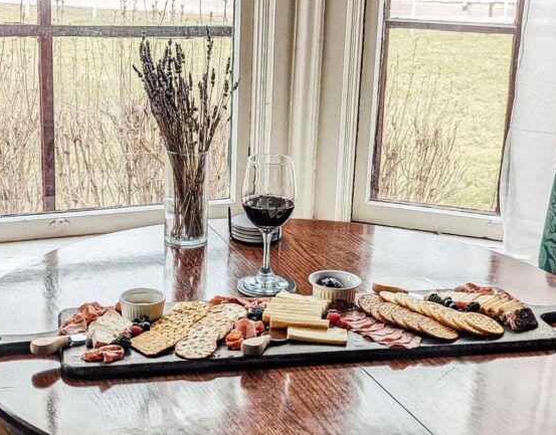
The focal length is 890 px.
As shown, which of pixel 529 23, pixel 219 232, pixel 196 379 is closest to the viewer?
pixel 196 379

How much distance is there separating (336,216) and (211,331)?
1.46m

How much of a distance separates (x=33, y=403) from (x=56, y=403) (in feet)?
0.11

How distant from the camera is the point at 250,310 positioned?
63.4 inches

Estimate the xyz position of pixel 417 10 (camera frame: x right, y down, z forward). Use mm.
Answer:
(439, -650, 2784)

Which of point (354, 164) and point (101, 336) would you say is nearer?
point (101, 336)

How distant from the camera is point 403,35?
2.82 m

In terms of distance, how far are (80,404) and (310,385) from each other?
353mm

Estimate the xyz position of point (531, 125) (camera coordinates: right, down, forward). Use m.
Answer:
(0.75, -0.28, 2.64)

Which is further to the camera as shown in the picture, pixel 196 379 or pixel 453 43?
pixel 453 43

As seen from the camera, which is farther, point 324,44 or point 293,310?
point 324,44

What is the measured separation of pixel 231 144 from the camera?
289cm

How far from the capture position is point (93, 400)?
4.32ft

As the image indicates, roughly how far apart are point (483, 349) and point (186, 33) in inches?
61.9

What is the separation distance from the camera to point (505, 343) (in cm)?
154

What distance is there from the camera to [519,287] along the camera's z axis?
186cm

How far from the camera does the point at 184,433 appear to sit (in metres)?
1.24

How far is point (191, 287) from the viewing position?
1.80 metres

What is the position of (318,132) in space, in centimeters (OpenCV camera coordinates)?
(13, -28, 286)

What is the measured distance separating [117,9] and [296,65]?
579 millimetres

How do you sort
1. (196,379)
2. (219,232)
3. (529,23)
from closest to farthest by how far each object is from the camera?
(196,379) < (219,232) < (529,23)

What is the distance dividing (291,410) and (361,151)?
1.70 meters

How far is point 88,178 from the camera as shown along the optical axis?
8.95 ft
